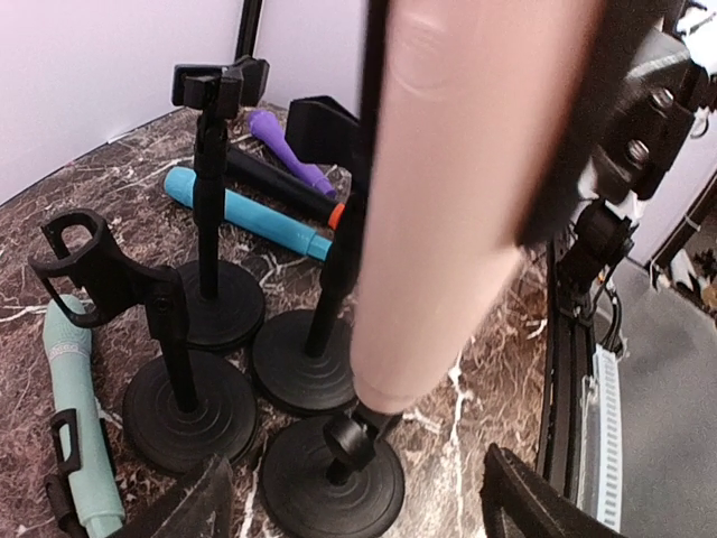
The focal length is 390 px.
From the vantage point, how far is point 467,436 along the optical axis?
0.324 m

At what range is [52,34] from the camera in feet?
1.102

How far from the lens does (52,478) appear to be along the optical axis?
0.187m

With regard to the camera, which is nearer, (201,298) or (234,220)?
(201,298)

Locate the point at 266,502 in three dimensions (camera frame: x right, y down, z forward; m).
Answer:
(-0.059, 0.166, 0.237)

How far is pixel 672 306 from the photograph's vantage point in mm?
597

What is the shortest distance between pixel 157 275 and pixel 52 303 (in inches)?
8.03

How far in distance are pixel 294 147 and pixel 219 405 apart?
0.650 ft

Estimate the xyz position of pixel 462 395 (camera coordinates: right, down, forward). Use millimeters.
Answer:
(112, 123, 357)

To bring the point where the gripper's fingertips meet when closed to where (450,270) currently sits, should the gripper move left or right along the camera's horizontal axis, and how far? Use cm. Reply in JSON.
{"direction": "right", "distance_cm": 1.7}

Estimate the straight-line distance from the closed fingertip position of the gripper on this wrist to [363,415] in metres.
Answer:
0.063

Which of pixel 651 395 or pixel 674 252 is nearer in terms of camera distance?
pixel 651 395

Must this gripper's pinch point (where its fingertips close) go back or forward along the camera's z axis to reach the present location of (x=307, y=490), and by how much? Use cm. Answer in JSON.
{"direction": "forward", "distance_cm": 15.0}

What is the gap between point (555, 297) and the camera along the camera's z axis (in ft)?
1.649

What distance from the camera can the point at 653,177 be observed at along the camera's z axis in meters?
0.119

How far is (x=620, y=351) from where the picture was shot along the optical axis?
0.457 meters

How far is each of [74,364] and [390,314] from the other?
0.270 meters

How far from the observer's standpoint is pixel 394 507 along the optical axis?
253 millimetres

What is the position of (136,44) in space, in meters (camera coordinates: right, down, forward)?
(-0.348, -0.370, 0.486)

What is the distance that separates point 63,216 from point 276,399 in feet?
0.709

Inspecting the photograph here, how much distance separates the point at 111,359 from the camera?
288mm

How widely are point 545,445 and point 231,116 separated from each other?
15.79 inches

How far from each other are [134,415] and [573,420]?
1.428 ft

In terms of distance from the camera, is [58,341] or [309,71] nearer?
[58,341]

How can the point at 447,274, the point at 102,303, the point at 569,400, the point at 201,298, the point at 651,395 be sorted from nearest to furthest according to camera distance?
the point at 447,274 < the point at 102,303 < the point at 201,298 < the point at 569,400 < the point at 651,395

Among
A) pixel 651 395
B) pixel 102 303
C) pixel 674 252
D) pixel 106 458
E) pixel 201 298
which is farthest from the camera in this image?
pixel 674 252

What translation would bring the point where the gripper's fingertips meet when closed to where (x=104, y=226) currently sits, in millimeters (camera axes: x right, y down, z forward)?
(-105, -72, 46)
